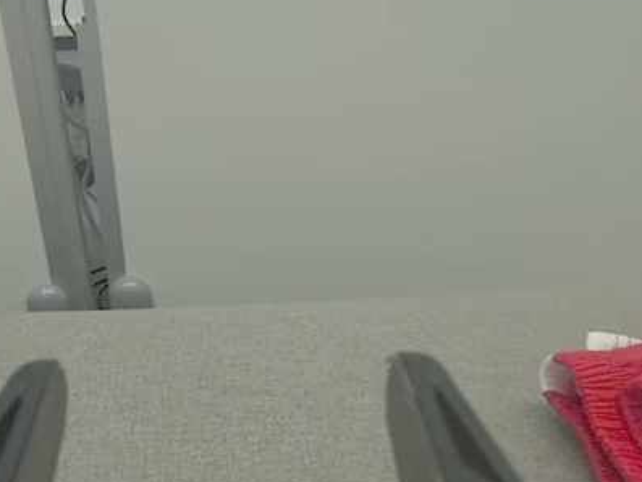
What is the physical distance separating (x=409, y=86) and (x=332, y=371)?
0.367 m

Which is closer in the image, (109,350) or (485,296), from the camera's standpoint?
(109,350)

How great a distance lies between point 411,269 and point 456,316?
32.3 cm

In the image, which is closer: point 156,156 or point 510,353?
point 510,353

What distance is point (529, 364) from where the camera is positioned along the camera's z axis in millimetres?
371

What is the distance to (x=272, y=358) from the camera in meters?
0.369

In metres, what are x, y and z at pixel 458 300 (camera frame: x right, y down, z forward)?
(0.072, 0.032, 0.437)

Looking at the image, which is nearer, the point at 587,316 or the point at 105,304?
the point at 587,316

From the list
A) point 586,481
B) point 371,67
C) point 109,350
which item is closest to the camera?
point 586,481

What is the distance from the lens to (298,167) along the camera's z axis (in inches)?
27.35

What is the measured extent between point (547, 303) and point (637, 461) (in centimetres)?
16.8

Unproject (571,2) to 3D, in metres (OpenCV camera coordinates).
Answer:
(0.188, -0.181, 0.658)

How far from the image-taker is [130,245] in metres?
0.712

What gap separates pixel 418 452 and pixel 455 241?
2.141 feet

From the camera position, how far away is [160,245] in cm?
71.4

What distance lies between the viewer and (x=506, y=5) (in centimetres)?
65.5

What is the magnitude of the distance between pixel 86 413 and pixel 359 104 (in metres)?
0.420

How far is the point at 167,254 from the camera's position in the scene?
719 mm

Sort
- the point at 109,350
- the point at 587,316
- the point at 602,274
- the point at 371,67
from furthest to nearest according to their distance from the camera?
the point at 602,274, the point at 371,67, the point at 587,316, the point at 109,350

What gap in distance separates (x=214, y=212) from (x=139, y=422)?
1.324 ft

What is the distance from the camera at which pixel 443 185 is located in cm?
71.2

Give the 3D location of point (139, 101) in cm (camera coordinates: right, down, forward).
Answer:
(-15.0, -11.5, 65.8)

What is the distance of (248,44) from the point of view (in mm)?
647
